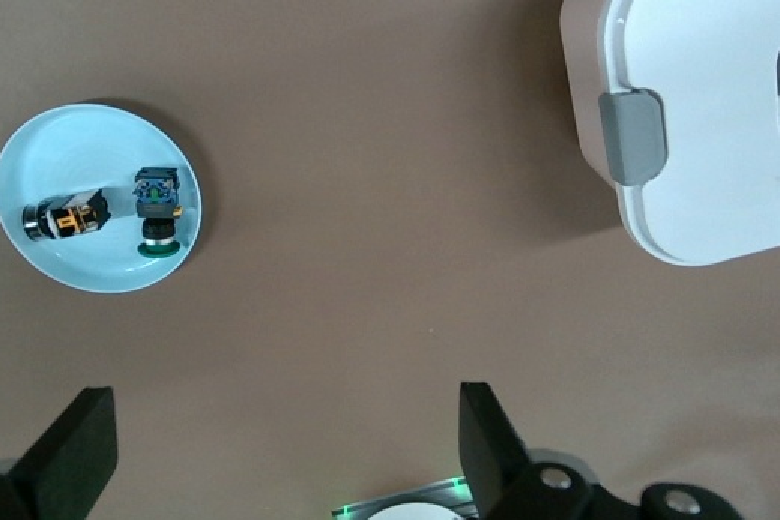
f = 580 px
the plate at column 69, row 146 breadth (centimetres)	18.5
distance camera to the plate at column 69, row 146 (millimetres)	522
